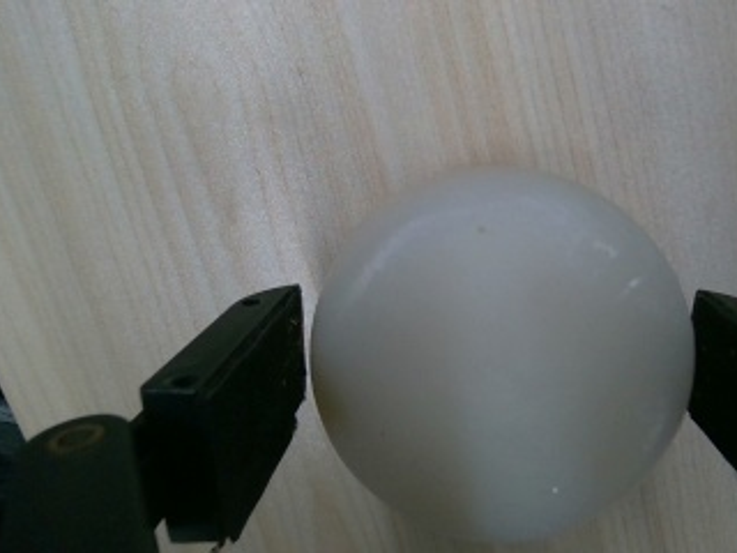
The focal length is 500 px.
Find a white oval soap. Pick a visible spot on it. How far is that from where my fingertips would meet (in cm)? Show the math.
Where the fingertips would meet: at (482, 314), depth ≈ 11.2 cm
White oval soap: at (503, 326), depth ≈ 7.9 cm
Ahead = object depth - fingertip depth = 7.9 - 11.2 = -3.3 cm
Right of the fingertips ≈ 0.1 cm
Down from the fingertips ≈ -0.1 cm
Straight-line distance = √(ahead² + right² + down²) = √((-3.3)² + 0.1² + (-0.1)²) = 3.3 cm
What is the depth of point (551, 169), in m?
0.107
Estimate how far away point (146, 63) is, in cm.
10.4
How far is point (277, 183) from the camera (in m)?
0.109
